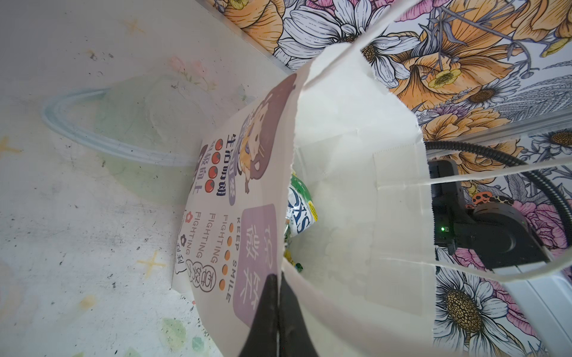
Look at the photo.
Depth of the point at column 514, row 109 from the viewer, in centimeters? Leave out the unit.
58.7
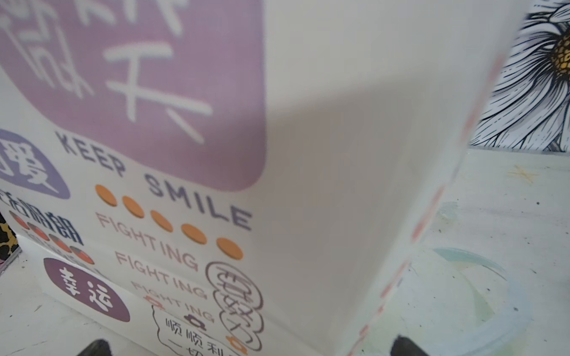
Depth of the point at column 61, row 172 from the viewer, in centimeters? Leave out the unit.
8.6
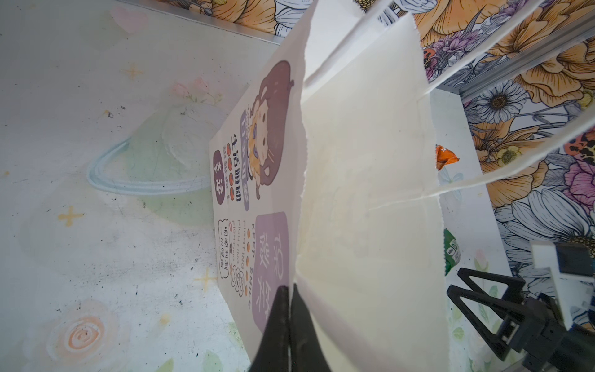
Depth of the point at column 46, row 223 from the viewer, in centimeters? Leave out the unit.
25.5
